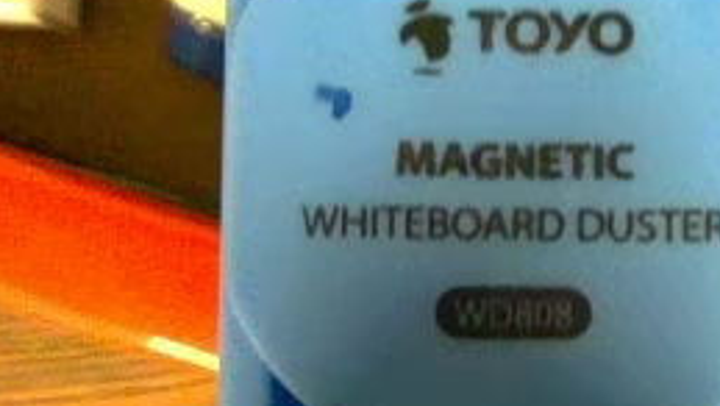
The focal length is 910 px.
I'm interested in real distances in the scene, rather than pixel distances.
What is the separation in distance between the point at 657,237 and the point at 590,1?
21 mm

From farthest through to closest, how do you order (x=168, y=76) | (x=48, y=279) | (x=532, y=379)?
1. (x=168, y=76)
2. (x=48, y=279)
3. (x=532, y=379)

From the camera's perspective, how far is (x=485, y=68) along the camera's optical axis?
76mm

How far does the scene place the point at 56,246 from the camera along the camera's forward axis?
138 millimetres

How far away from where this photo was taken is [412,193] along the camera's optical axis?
0.076 m

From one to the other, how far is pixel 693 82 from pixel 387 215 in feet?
0.093

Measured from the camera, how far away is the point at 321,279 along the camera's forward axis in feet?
0.254

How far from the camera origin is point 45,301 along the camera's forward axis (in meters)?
0.140

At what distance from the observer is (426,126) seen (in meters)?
0.077

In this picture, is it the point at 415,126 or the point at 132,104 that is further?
the point at 132,104

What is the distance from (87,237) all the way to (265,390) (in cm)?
6.4

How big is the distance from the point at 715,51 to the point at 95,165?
130 mm

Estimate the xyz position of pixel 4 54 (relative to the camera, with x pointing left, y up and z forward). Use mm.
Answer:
(64, 27, 181)

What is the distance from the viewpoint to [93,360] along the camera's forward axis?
0.582 ft

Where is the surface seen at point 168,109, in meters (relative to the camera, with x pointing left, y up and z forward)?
(0.034, 0.017, 0.175)

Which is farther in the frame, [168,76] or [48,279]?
[168,76]

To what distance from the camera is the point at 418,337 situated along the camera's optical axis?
76mm

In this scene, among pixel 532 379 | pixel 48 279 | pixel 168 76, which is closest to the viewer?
pixel 532 379

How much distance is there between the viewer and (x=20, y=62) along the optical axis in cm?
18.0

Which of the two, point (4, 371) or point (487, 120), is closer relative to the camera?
point (487, 120)

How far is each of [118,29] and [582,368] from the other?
12.9 cm

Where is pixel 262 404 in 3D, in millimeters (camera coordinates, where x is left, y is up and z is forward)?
(8, -18, 81)
